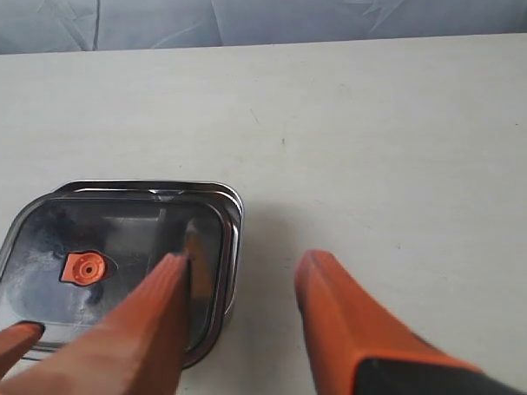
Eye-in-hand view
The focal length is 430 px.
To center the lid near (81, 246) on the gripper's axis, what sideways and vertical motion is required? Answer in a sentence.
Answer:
To center the lid near (81, 246) on the tool axis, the gripper moves 15.8 centimeters left and 14.1 centimeters down.
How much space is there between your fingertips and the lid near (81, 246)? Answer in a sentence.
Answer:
The lid near (81, 246) is located 33.5 centimeters from the end effector's fingertips.
